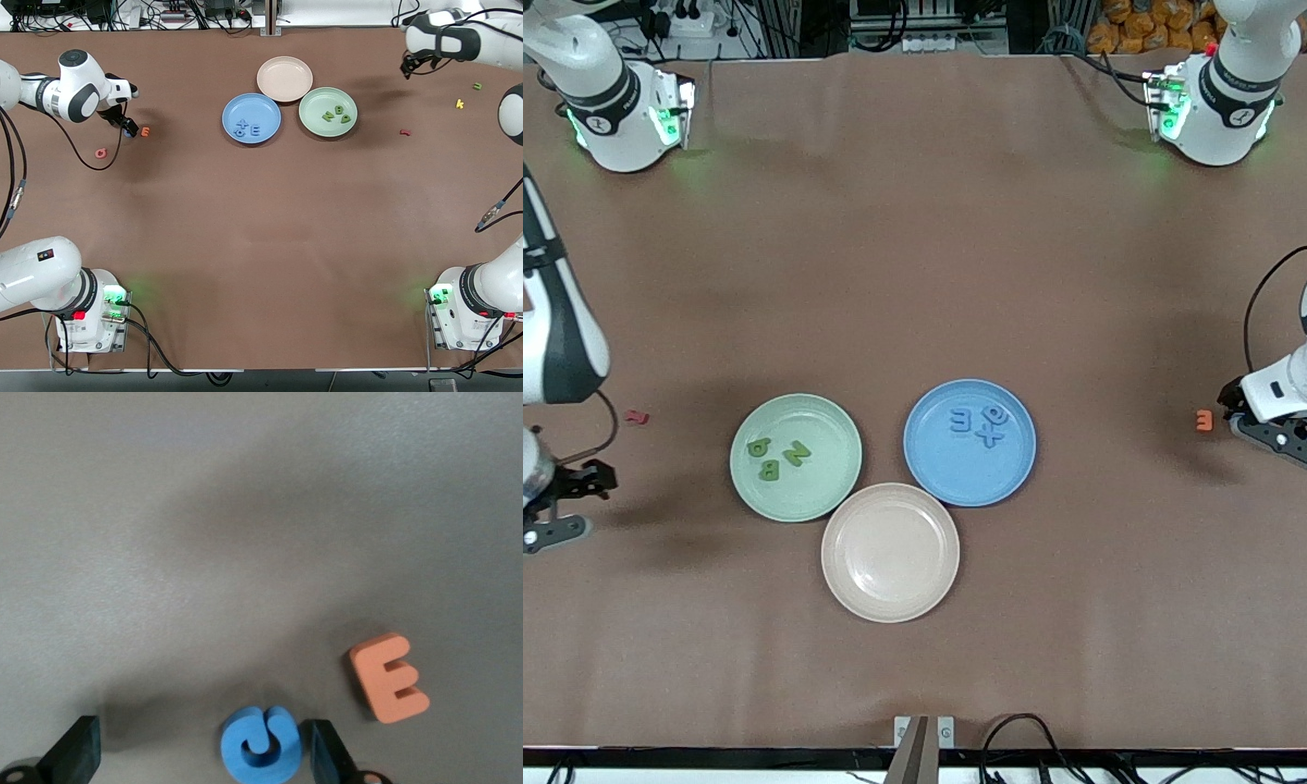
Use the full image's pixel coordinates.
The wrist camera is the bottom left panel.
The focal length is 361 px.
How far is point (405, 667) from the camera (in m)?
0.134
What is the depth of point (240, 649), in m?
0.144
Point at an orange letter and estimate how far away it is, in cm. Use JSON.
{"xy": [389, 678], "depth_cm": 13.5}
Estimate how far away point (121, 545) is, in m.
0.140
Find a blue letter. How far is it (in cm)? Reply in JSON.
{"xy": [261, 745], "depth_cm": 14.2}
